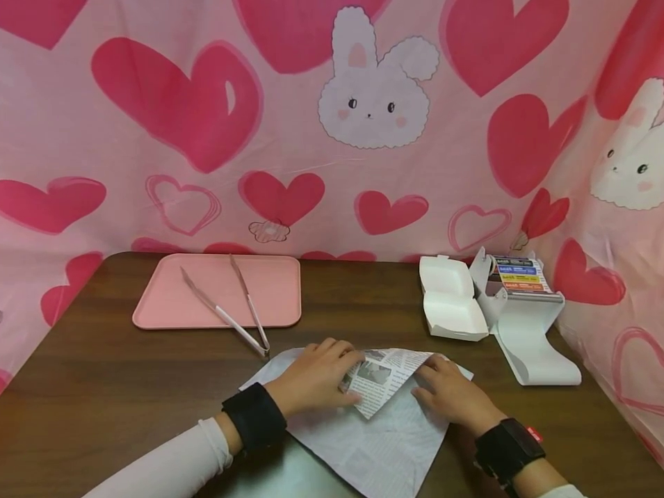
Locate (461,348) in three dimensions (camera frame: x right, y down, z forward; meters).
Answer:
(0.256, 0.218, 0.634)

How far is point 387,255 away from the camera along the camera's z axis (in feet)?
2.701

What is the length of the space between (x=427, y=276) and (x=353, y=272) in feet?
0.590

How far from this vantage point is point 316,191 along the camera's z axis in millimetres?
629

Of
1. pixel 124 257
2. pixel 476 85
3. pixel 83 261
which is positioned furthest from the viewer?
pixel 124 257

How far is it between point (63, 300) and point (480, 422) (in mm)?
736

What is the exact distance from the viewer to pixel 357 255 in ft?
2.696

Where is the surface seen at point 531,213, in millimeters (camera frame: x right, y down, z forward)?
(501, -98, 798)

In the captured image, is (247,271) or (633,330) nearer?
(633,330)

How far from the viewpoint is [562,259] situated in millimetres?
673

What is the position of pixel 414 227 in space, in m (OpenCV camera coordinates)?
(0.186, -0.053, 0.724)

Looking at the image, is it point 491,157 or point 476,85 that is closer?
point 476,85

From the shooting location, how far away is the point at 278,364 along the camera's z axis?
56.2 centimetres

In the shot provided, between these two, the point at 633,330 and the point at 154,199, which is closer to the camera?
the point at 633,330

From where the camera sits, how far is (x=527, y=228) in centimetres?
82.4

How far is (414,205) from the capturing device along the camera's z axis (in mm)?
670

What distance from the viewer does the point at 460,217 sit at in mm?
705

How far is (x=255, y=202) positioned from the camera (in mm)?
645

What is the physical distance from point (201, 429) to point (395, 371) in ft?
0.952

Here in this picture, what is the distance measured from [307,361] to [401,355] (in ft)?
0.556

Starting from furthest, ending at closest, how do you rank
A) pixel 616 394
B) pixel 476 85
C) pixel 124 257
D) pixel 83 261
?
pixel 124 257
pixel 83 261
pixel 616 394
pixel 476 85

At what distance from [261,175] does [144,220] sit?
0.920 feet

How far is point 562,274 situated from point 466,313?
22.2cm
